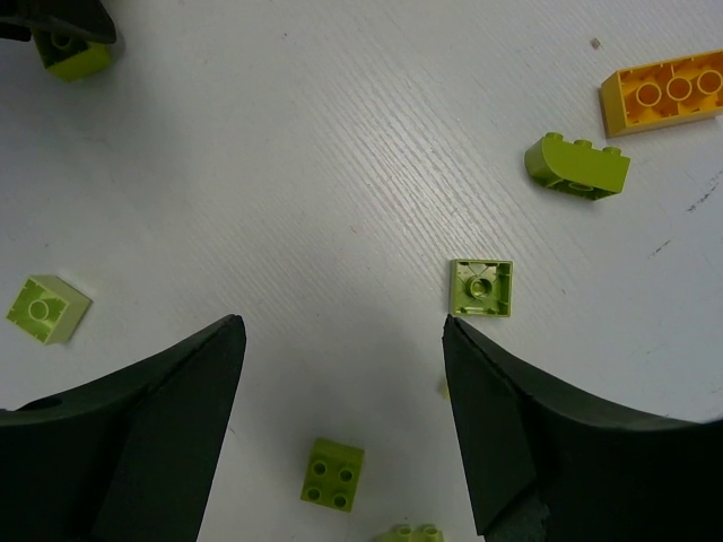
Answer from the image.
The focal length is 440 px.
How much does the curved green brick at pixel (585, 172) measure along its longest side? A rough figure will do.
~2 inches
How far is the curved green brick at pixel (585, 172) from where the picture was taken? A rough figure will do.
~9 inches
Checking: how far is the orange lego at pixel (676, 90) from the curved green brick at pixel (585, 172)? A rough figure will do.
~3 inches
